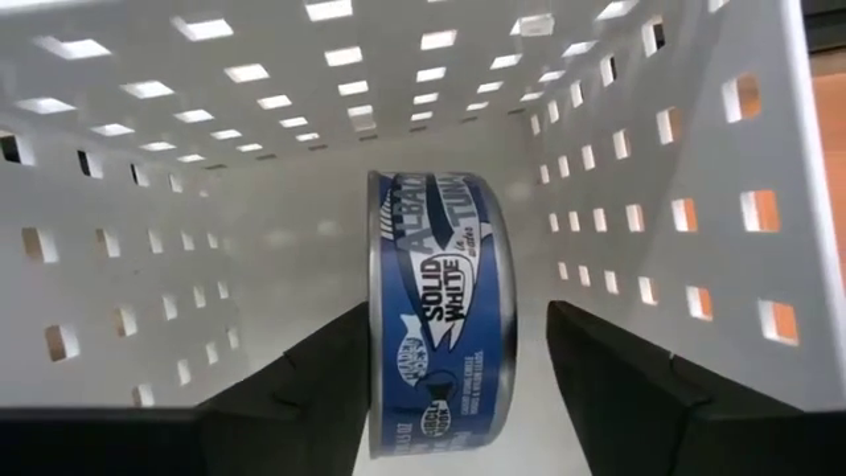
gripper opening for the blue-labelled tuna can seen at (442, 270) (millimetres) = 31
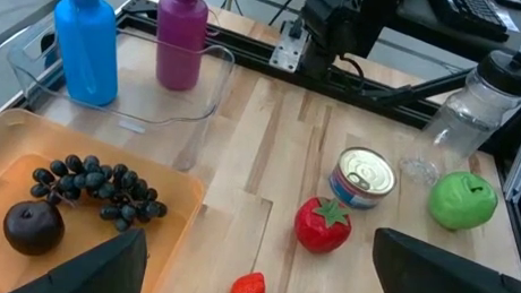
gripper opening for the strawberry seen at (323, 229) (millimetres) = 64
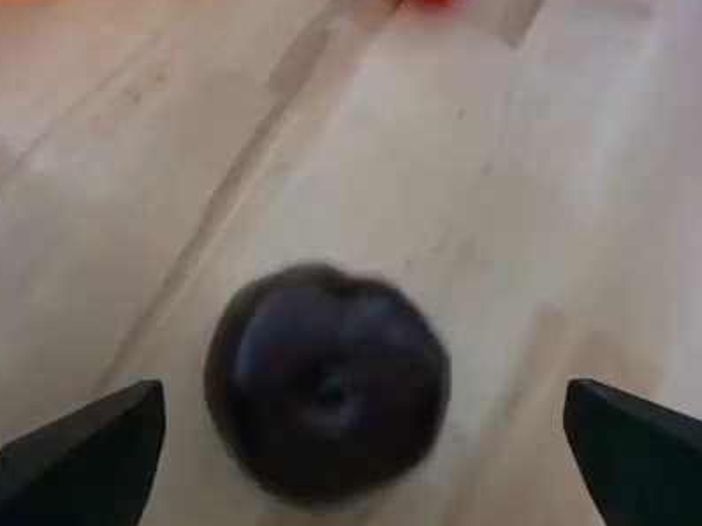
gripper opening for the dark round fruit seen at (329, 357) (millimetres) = 49
